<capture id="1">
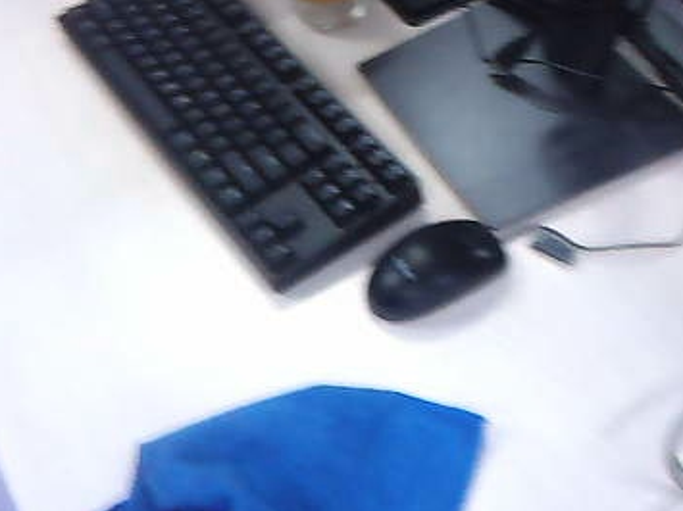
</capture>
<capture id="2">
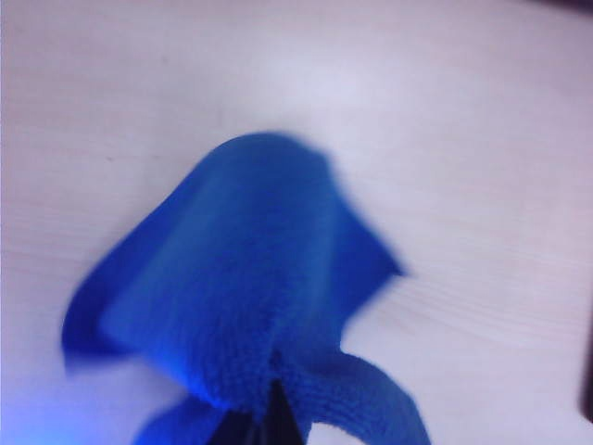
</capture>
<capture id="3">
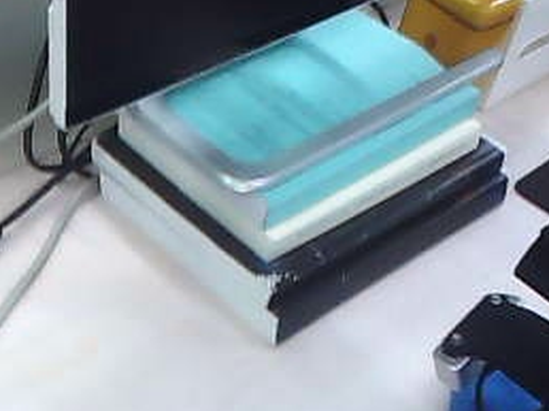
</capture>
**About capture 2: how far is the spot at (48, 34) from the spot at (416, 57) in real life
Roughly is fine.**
It's about 8 in.

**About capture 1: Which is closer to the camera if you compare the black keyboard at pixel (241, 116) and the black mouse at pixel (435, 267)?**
Looks like the black mouse.

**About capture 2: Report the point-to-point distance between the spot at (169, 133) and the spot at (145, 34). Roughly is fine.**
~2 in

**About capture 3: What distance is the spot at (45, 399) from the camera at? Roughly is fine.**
Approximately 25 in.

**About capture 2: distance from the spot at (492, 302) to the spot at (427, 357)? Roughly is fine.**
About 2 in apart.

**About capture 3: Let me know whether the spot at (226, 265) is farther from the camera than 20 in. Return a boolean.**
true

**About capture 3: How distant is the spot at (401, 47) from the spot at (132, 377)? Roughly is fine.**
roughly 15 in

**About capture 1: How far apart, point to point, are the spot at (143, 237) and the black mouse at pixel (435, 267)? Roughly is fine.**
It comes to 9 in.

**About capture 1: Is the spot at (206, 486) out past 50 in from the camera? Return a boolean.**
false

